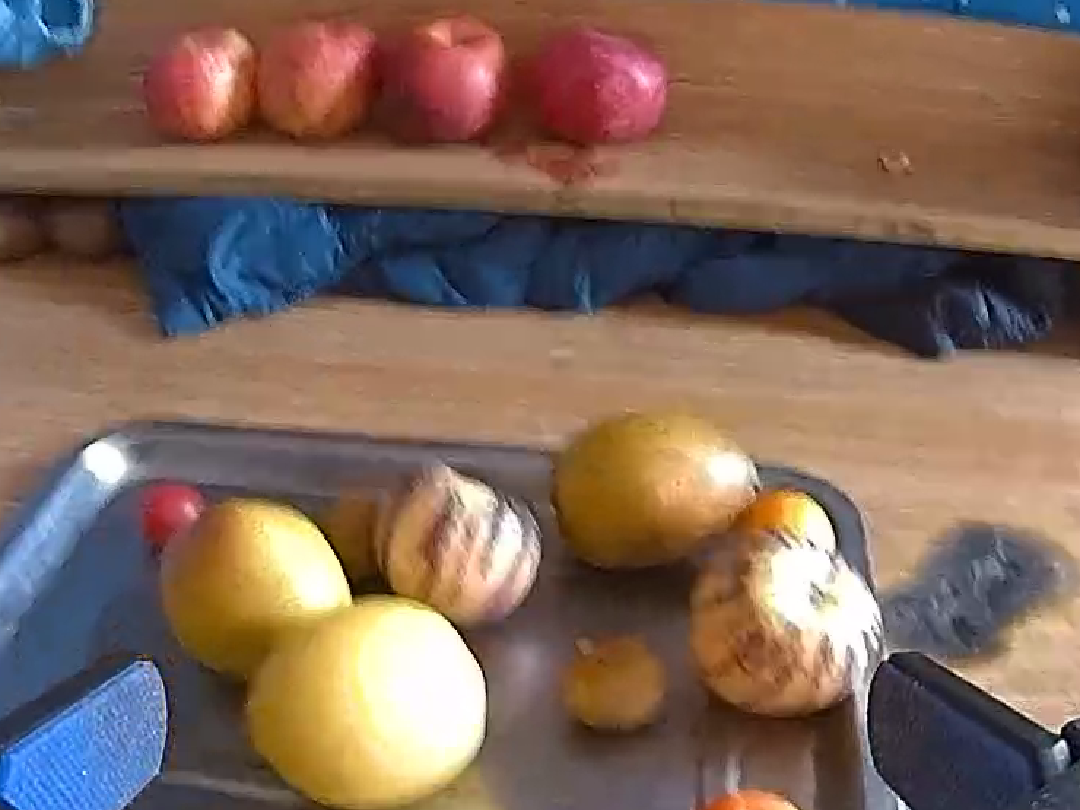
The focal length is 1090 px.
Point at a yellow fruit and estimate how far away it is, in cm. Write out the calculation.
Location: (369, 707)
Opposite edges: (266, 761), (475, 656)
Apparent size = √((475 − 266)² + (761 − 656)²) = 234 px
True size ≈ 6.3 cm
Distance = focal length × true size / apparent size = 1090 × 6.3 / 234 = 29.3 cm
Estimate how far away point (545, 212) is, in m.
0.530
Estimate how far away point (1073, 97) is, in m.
0.514
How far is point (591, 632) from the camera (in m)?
0.348
